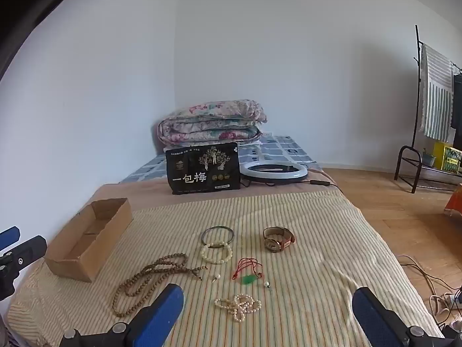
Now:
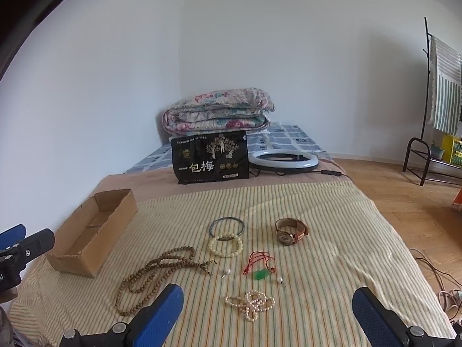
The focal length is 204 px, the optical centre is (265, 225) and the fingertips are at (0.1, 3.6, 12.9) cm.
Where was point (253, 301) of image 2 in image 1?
[241, 303]
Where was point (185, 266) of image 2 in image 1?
[178, 271]
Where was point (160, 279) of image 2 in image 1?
[155, 283]
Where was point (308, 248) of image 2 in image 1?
[294, 255]
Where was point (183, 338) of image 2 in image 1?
[175, 337]
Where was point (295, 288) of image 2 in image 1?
[281, 291]
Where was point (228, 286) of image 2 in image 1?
[218, 289]
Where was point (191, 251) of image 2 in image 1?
[183, 258]
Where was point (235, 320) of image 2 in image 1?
[224, 321]
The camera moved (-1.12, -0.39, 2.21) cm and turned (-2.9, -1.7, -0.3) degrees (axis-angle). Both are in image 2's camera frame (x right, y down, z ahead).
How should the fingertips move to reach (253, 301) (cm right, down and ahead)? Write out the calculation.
Match in image 1: (241, 303)
Lens distortion: too large to triangulate
Depth ≈ 26.5 cm
Right of the camera ≈ -1.7 cm
Down from the camera ≈ 10.3 cm
Offset = (right, down, depth) - fingertips = (-1.7, 10.3, 26.5) - (0.1, 3.6, 12.9) = (-1.8, 6.7, 13.6) cm
Between the fingers? no
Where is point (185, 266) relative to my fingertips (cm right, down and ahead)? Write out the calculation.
Match in image 1: (178, 271)
Lens distortion: small
With the camera's turn undone = (178, 271) rotated by (2.9, 1.7, 0.3) degrees = (186, 259)
Shift in y = 259 - 266 = -7 px, too small to triangulate
Depth ≈ 31.9 cm
Right of the camera ≈ -13.4 cm
Down from the camera ≈ 6.7 cm
Offset = (right, down, depth) - fingertips = (-13.4, 6.7, 31.9) - (0.1, 3.6, 12.9) = (-13.5, 3.1, 19.0) cm
Between the fingers? no
